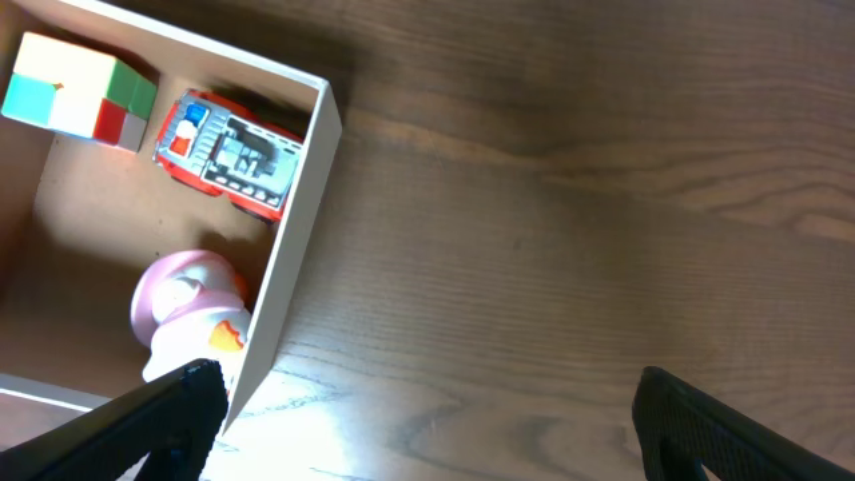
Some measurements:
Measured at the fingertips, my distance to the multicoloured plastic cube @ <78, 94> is 27.1 centimeters.
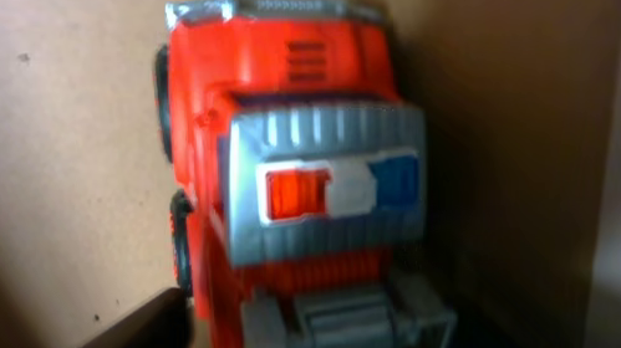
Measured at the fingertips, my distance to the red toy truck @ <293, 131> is 4.9 centimeters.
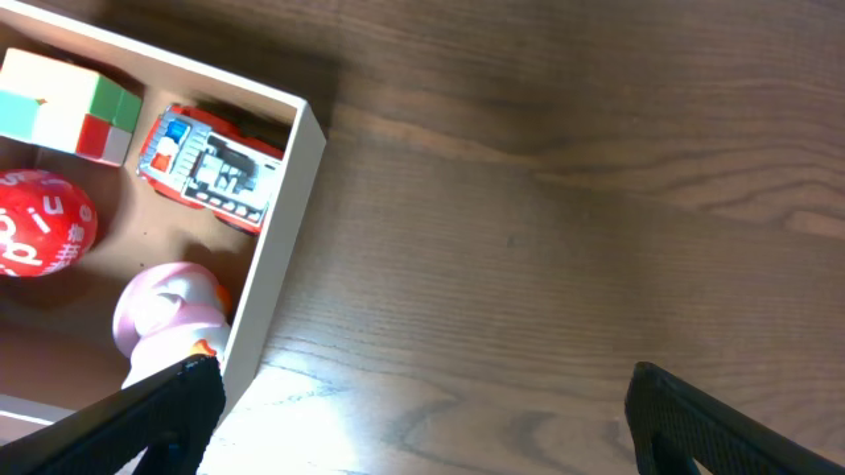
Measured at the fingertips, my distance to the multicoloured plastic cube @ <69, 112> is 27.1 centimeters.
